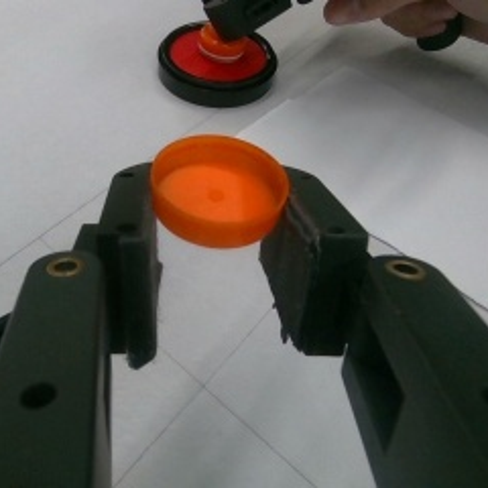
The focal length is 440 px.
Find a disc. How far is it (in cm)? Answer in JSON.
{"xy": [206, 82], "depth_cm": 23.7}
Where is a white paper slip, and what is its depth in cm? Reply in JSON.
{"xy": [460, 200], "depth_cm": 21.3}
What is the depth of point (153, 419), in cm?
14.7
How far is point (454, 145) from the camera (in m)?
0.237
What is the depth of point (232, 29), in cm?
22.4
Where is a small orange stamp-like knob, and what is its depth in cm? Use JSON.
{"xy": [224, 51], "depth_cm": 24.2}
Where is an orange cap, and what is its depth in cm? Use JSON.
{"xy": [218, 179], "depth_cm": 11.2}
